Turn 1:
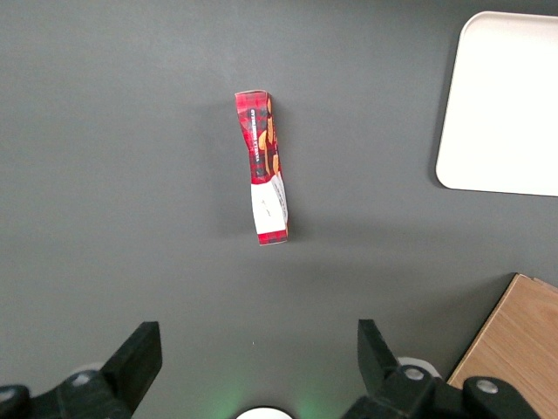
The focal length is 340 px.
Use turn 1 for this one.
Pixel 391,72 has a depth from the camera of 528 millimeters.
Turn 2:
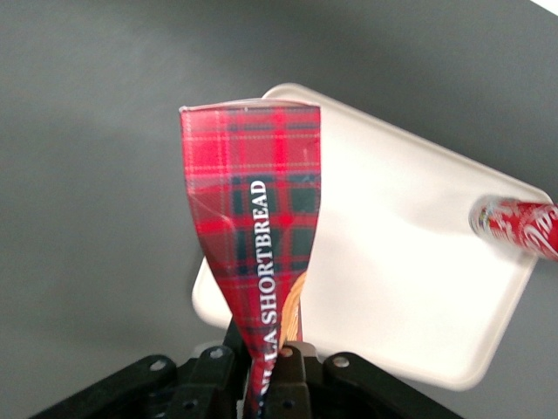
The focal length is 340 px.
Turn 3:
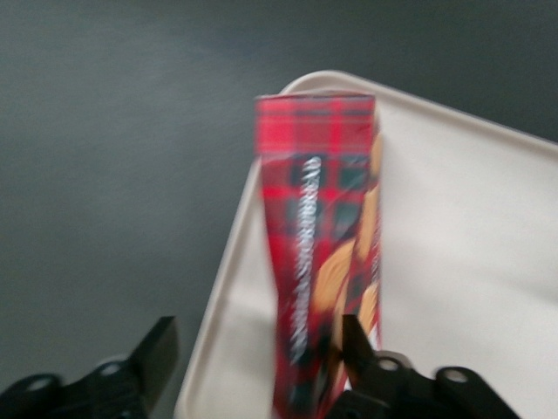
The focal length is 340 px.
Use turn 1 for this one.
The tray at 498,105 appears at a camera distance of 536 millimeters.
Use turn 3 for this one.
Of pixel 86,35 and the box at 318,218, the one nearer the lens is the box at 318,218.
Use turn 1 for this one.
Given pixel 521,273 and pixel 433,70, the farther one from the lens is pixel 521,273.
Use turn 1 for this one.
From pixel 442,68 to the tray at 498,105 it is 109 millimeters.
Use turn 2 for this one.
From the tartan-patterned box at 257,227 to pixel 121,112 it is 301 millimeters.
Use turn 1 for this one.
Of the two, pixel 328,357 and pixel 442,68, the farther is pixel 328,357.
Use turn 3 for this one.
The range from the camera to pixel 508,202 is 211 millimeters.
